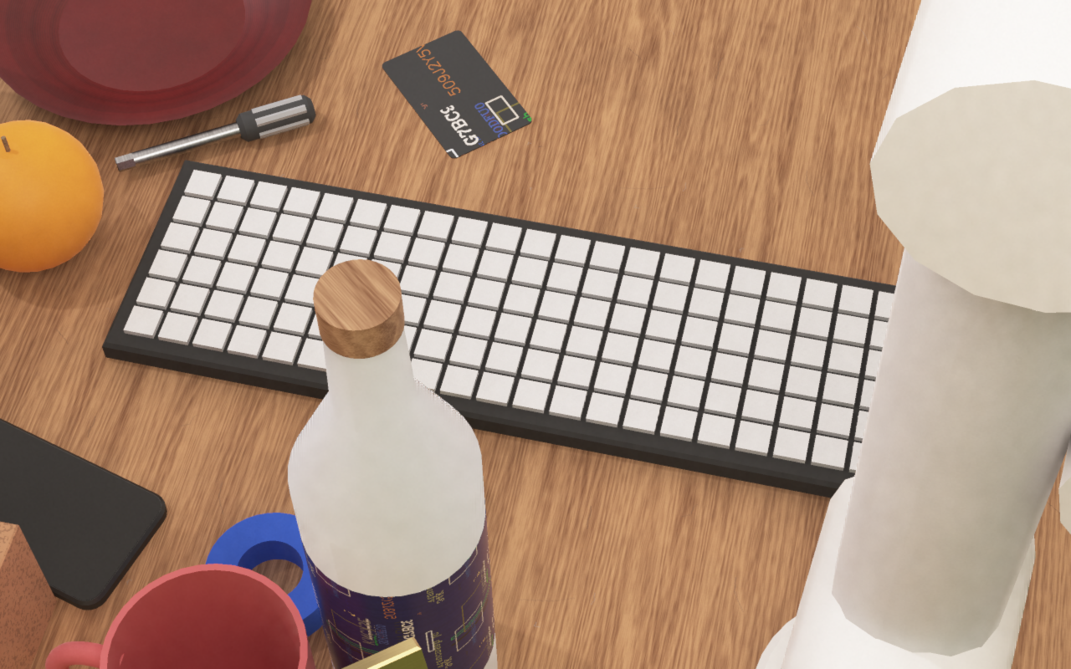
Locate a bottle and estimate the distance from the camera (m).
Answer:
(389, 490), 0.697 m

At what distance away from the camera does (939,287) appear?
1.791 ft

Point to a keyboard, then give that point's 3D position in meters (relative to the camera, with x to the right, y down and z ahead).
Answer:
(522,325), at (-0.007, -0.005, 0.978)

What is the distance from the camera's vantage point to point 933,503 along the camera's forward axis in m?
0.627

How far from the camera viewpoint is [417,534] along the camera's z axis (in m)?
0.711

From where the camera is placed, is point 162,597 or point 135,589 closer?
point 162,597

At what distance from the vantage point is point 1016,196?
47.4 centimetres

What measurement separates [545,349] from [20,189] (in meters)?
0.283

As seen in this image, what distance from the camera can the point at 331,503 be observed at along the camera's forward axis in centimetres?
70.6

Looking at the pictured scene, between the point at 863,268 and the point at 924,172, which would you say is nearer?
the point at 924,172

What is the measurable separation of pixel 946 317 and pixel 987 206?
0.077 m

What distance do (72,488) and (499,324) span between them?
23.1 cm

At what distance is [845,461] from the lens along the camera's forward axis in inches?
36.67

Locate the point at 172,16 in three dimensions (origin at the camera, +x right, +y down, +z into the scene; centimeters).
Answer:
(-21.8, -19.1, 112.7)

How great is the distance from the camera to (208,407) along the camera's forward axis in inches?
38.27

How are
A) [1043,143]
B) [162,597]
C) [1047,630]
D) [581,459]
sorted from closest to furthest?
[1043,143], [162,597], [1047,630], [581,459]

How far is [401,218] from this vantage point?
1019mm

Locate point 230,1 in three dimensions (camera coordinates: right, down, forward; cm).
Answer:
(-18.4, -20.1, 113.3)

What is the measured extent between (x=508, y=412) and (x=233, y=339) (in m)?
0.150
